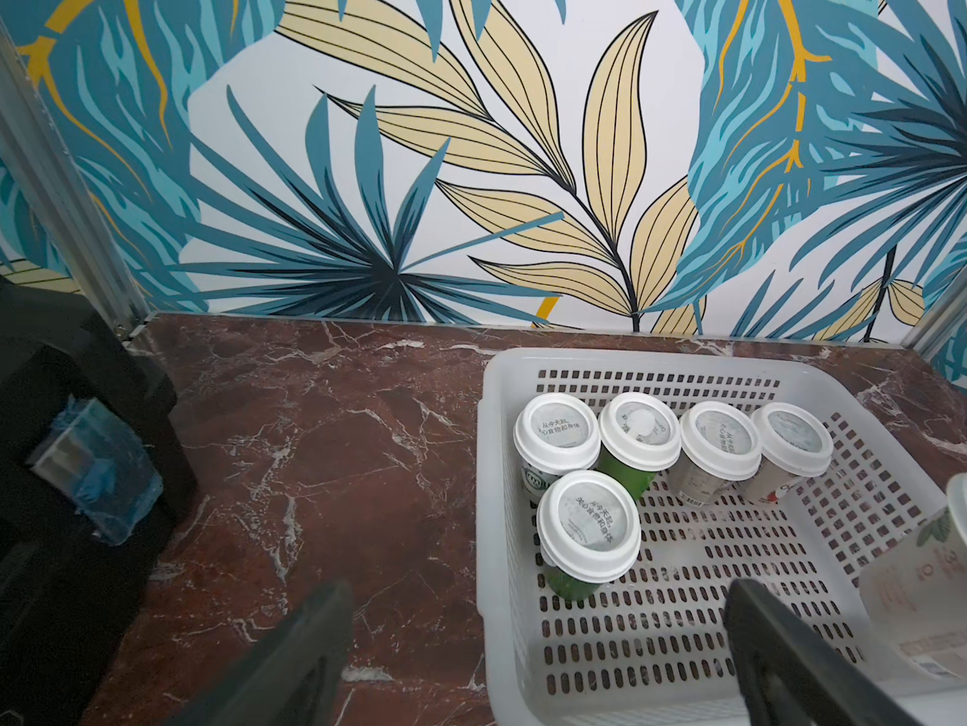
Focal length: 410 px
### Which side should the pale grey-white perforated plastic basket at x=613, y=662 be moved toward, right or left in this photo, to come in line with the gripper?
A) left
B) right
A

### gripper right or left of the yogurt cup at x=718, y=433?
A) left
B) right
A

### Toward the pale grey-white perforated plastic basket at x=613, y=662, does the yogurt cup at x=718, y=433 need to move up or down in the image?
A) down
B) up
A

